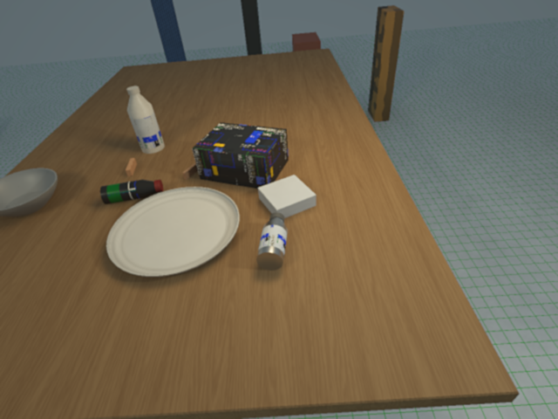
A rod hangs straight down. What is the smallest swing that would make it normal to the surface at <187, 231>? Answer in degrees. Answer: 0
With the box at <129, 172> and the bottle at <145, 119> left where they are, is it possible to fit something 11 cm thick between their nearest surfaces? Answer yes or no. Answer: no
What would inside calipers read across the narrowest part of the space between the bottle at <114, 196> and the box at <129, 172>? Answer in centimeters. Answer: 8
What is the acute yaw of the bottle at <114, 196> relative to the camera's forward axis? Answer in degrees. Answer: 82
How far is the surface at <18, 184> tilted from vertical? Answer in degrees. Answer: 41
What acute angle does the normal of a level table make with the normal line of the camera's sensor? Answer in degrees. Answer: 51
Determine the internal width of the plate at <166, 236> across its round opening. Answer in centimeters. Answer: 26
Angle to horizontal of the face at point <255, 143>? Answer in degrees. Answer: 0
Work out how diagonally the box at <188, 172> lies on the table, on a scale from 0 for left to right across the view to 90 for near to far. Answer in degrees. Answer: 62
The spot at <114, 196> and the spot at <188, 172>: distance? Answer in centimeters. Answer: 18
